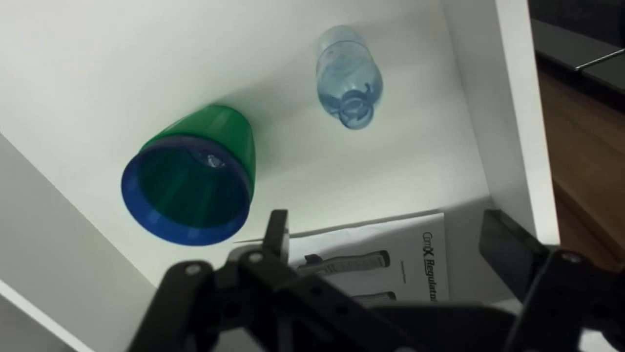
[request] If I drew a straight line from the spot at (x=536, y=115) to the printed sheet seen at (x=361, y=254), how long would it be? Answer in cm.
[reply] 22.8 cm
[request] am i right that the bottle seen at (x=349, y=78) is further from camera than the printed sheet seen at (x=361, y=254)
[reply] no
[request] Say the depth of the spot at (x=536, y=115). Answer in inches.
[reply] 7.1 in
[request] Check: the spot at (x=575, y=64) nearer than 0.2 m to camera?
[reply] no
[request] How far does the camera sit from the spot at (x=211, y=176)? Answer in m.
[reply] 0.296 m
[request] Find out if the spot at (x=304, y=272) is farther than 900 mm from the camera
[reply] no
